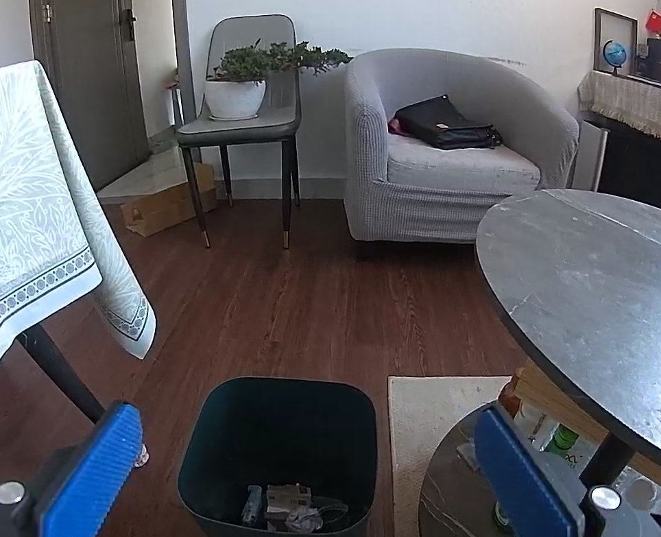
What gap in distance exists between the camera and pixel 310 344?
102.9cm

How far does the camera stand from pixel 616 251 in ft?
1.175

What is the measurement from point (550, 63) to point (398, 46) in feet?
2.194

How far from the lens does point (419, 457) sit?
0.734 metres

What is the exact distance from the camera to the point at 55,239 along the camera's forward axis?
15.54 inches

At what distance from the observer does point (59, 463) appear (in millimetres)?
74

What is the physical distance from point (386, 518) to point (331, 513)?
0.312ft

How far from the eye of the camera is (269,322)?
3.624 feet

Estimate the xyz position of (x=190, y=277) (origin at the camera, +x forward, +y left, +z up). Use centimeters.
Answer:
(130.5, 44.8, -2.7)

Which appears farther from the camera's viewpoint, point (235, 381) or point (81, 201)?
point (235, 381)

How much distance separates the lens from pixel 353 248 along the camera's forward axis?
145.3 cm

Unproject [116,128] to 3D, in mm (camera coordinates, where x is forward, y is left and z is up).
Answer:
(2274, 1314, 887)

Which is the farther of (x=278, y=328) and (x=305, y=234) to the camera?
(x=305, y=234)

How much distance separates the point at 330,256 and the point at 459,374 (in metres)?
0.638

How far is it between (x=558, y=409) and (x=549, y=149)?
0.980 metres

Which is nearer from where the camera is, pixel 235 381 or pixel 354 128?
pixel 235 381

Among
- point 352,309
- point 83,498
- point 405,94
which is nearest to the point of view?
point 83,498

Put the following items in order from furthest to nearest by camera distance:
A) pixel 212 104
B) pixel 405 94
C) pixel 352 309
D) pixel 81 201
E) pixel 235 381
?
1. pixel 405 94
2. pixel 212 104
3. pixel 352 309
4. pixel 235 381
5. pixel 81 201

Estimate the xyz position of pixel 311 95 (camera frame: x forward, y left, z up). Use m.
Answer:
(1.602, 0.069, 0.698)

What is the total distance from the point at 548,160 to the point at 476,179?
0.826ft

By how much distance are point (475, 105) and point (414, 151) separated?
0.441 meters

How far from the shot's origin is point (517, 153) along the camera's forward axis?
1.268 metres

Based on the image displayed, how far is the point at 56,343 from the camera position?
3.300 ft
